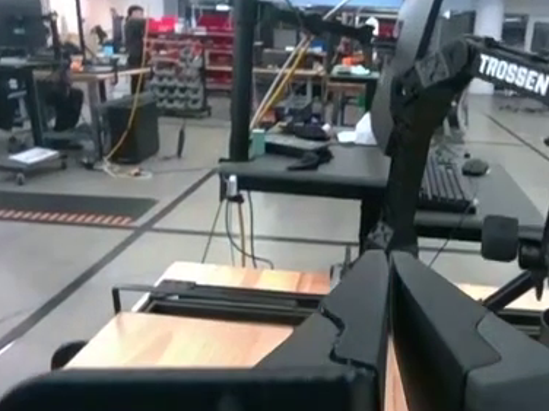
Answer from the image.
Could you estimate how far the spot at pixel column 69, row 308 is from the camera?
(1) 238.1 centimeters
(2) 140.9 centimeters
1
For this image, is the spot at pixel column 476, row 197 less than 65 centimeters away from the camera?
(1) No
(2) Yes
1
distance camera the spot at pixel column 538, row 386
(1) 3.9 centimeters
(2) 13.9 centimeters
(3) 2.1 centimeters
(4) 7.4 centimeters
1
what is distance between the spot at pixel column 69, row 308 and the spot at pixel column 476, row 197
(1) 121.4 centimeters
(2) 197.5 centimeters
2
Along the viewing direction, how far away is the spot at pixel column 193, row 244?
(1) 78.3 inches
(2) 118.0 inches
2
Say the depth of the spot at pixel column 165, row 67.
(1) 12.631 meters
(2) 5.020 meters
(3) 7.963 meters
2
